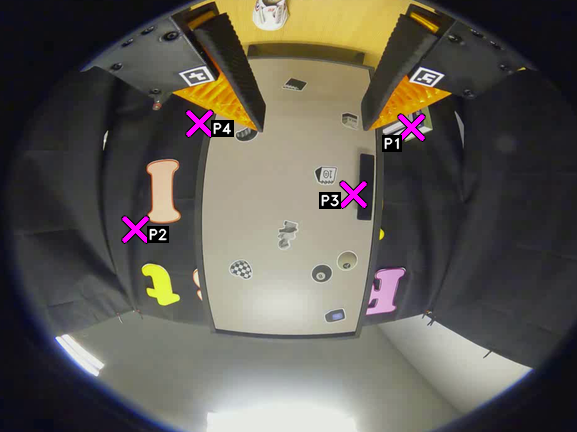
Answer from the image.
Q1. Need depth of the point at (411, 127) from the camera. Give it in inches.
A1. 20.4 inches

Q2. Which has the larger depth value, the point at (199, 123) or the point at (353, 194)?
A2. The point at (199, 123)

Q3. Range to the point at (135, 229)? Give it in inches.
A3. 31.4 inches

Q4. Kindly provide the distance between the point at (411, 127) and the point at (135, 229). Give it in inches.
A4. 49.4 inches

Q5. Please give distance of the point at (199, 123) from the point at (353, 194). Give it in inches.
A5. 30.1 inches

